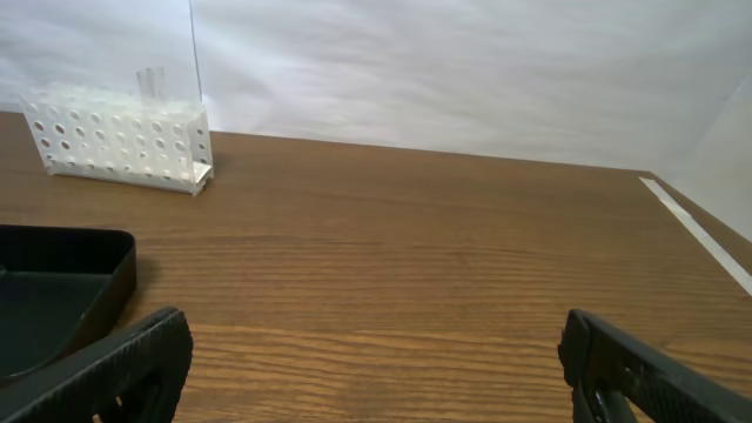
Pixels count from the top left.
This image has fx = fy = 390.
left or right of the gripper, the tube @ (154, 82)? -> left
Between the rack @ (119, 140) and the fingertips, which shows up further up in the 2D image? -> the rack @ (119, 140)
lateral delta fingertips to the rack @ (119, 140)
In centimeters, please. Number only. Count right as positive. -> -29.9
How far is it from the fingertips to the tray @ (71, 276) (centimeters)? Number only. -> 33.4
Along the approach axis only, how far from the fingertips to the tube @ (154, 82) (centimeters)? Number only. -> 34.6
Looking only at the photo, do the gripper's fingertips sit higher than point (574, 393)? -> yes
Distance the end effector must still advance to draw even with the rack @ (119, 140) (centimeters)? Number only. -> 30.4
